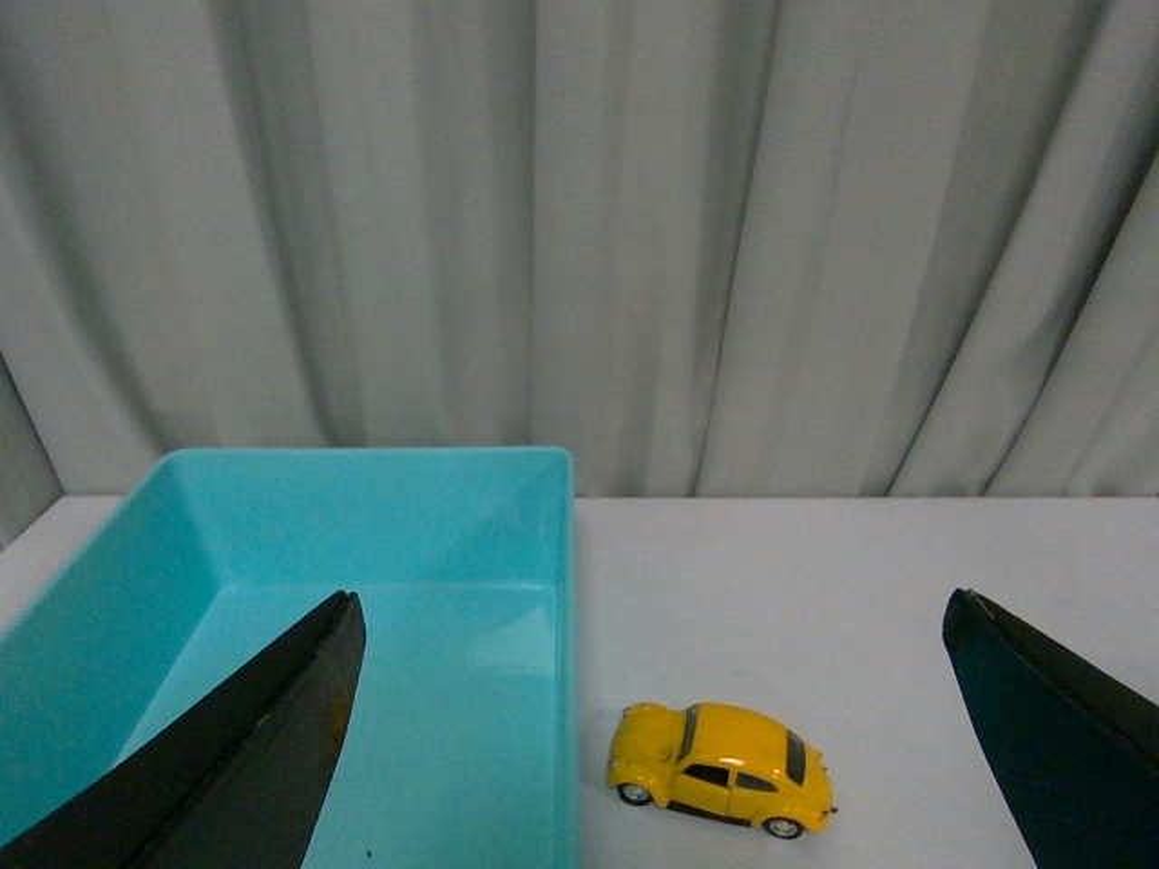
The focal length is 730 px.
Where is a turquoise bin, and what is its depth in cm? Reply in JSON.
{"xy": [567, 598], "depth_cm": 32.4}
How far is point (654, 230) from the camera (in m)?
0.442
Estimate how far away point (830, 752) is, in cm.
37.8
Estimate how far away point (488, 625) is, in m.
0.444
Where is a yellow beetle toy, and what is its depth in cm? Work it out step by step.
Location: (725, 766)
Edges: (612, 738), (832, 789)
Span in the image = √((832 − 612)² + (789 − 738)²) = 226 px
Actual span ≈ 10.5 cm
Distance = focal length × actual span / span in the image = 730 × 10.5 / 226 = 33.9 cm
